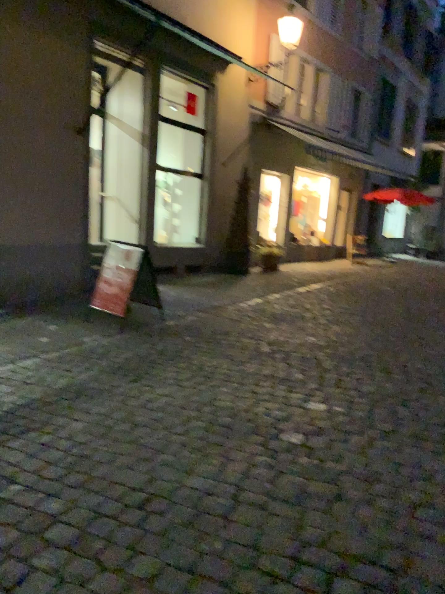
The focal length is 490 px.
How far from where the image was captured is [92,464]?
272 cm

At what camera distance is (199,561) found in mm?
1934

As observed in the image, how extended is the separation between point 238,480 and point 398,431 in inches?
45.6

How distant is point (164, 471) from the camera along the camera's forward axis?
262cm

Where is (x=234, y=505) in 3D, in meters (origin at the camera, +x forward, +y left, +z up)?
(2.30, -0.06, -1.00)

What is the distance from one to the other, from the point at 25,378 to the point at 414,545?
10.7ft

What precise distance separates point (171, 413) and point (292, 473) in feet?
3.60

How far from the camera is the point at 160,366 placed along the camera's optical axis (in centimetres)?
443

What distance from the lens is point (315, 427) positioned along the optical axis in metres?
3.16

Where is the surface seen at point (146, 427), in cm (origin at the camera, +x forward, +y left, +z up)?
(318, 49, -88)

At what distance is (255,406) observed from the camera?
3.53m

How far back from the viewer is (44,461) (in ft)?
9.06

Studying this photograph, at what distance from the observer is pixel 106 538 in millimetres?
2086

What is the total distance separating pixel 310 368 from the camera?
14.3ft

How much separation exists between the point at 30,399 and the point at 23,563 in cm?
191

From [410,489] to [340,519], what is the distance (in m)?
0.46

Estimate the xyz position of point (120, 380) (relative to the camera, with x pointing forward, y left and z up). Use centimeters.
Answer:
(408, 84, -75)
